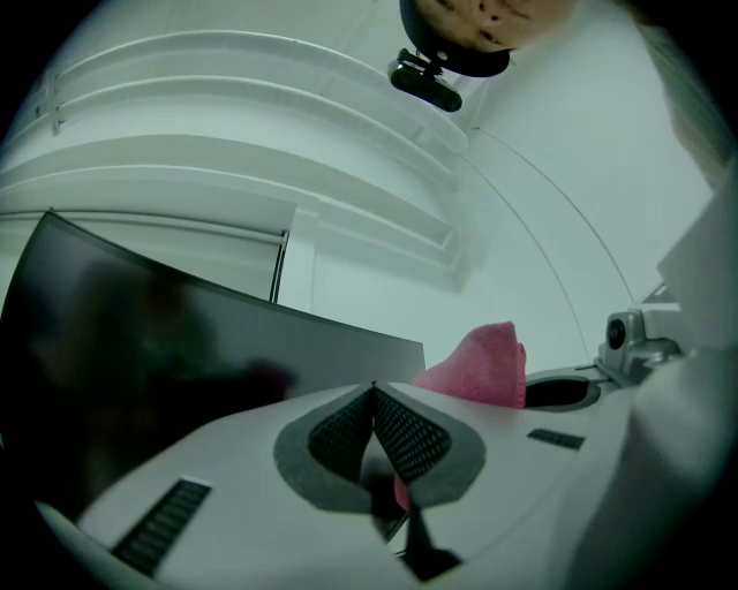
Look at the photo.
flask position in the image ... can't see any flask
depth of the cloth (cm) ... 8
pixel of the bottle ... no bottle visible
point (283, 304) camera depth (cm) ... 44
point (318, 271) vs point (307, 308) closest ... point (307, 308)
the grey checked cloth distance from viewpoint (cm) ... no grey checked cloth in view
